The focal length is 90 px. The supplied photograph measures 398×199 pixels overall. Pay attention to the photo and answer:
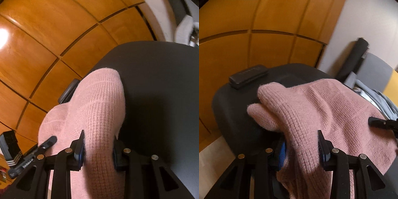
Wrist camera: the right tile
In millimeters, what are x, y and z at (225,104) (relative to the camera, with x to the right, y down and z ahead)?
(-194, 9, 200)

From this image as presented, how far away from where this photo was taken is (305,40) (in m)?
0.715

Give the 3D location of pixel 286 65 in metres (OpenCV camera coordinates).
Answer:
(-0.063, -0.189, 0.493)

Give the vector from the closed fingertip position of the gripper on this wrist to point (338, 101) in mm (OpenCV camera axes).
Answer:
(78, -42, 56)

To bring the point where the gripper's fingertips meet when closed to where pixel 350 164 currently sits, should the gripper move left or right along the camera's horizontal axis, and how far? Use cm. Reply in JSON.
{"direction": "right", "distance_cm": 4.2}

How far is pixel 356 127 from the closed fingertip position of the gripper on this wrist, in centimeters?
10.3

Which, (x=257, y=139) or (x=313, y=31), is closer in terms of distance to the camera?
(x=257, y=139)

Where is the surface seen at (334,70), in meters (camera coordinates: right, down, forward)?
(0.515, -0.430, 1.252)

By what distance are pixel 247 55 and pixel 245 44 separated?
2.75 inches

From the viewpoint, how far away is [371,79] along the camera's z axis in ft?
2.620

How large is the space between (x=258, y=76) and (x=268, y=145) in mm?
248

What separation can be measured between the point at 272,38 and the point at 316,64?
2.342ft

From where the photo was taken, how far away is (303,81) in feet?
1.261

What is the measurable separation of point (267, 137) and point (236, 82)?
19.6cm

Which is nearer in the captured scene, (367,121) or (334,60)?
(367,121)

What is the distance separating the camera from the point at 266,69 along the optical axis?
1.110 feet

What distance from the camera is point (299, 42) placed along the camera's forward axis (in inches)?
27.15

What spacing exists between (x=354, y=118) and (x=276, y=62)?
0.635m

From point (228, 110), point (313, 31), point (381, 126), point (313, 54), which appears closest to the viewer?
point (381, 126)

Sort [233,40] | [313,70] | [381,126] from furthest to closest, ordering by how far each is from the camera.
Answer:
[313,70], [233,40], [381,126]

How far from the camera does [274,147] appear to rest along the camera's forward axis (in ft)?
0.272

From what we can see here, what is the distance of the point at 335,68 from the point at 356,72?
39.4 centimetres

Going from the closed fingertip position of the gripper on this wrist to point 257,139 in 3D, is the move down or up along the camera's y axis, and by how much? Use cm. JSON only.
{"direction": "down", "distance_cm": 3.0}

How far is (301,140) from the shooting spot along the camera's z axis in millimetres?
89

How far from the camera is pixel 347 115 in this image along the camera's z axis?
162mm

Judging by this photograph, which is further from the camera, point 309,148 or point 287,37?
point 287,37

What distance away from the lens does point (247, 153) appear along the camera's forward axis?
0.436 ft
